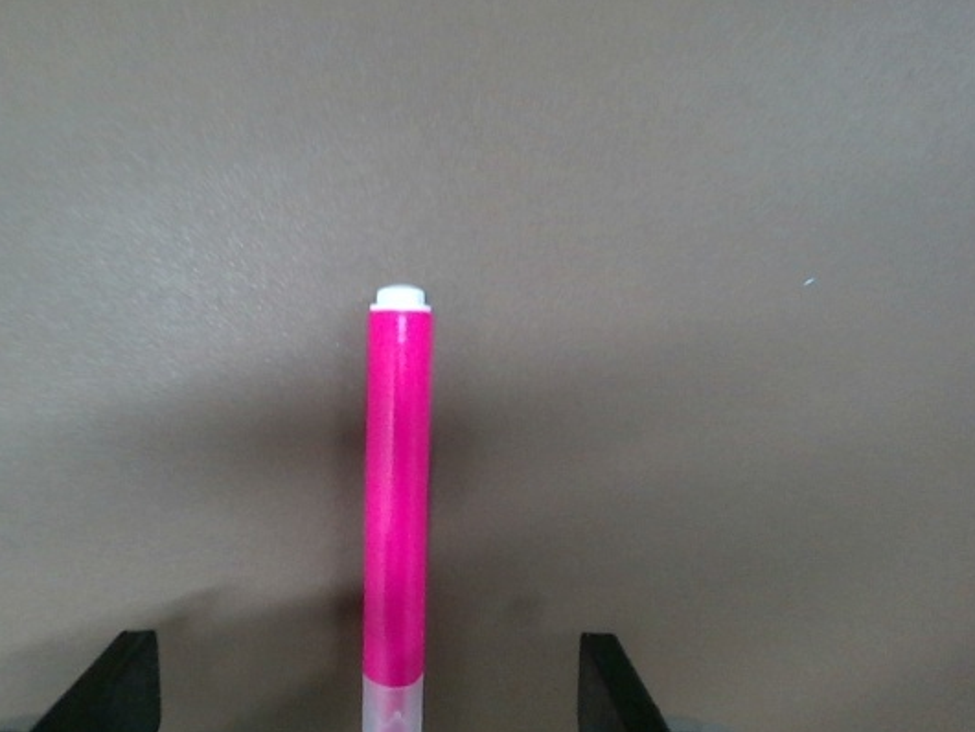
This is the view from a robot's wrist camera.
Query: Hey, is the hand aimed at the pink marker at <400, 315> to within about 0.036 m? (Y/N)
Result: N.
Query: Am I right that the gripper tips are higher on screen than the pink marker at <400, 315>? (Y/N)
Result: N.
